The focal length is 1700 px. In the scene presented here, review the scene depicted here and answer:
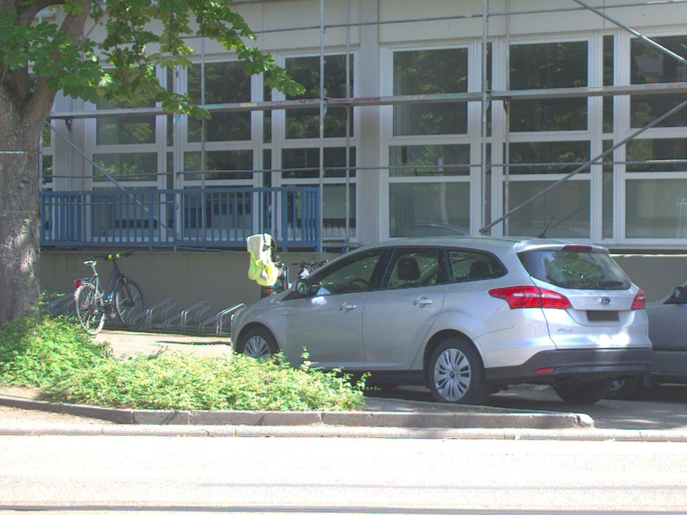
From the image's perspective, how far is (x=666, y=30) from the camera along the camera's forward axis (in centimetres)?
2262

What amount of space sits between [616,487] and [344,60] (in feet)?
59.0

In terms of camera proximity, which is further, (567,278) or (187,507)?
(567,278)

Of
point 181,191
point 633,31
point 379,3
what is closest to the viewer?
point 633,31

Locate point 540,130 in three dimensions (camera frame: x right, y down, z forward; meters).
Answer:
(3.36, -2.15, 29.00)

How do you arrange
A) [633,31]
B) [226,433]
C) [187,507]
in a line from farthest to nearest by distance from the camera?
[633,31]
[226,433]
[187,507]

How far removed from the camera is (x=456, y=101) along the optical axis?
2379 centimetres

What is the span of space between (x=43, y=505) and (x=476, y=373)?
5580 mm

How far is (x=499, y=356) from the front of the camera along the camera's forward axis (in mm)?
13862

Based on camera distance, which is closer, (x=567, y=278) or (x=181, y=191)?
(x=567, y=278)

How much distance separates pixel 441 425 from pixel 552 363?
4.23ft

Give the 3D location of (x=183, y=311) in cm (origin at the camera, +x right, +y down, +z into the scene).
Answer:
(-230, 77, 2450)

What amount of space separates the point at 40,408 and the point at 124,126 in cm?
1442

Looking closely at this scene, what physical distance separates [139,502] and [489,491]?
6.58ft

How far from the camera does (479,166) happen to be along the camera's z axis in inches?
905

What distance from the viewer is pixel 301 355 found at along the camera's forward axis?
15.8m

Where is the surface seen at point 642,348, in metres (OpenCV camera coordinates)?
(2.49, 0.75, 14.14)

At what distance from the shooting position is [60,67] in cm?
1586

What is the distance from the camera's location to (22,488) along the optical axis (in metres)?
9.82

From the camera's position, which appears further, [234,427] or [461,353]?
[461,353]

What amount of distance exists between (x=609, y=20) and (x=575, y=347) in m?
10.2

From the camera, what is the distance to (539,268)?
14.1 metres

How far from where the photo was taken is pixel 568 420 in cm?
1275
